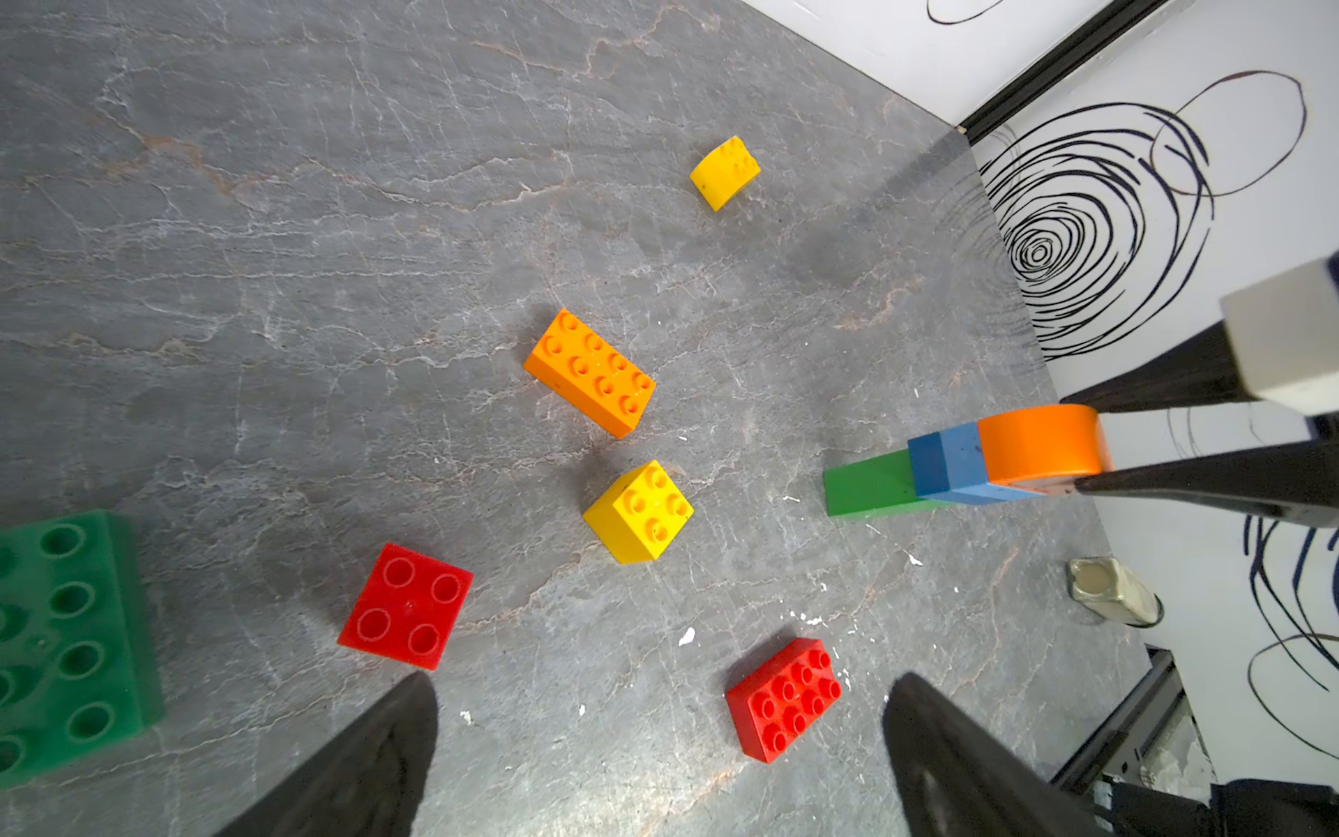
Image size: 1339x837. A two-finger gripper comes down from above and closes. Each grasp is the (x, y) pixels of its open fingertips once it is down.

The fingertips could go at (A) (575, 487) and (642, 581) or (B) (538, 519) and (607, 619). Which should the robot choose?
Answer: A

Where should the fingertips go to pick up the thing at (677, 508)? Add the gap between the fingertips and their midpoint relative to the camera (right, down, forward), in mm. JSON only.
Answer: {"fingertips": [[575, 578], [669, 462]], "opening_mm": 78, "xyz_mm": [-19, 43, 239]}

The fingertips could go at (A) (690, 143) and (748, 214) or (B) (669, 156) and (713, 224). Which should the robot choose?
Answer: A

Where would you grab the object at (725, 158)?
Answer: [[701, 148], [744, 206]]

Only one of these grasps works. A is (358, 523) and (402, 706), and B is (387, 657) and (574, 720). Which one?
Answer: A

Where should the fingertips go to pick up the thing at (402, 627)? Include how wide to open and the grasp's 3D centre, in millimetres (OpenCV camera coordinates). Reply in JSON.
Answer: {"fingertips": [[331, 580], [472, 628]], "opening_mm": 53, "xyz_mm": [-99, 65, 178]}

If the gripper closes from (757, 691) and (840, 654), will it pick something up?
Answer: No

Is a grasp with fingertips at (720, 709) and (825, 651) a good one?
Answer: Yes

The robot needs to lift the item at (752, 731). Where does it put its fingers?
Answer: [[752, 644], [793, 746]]

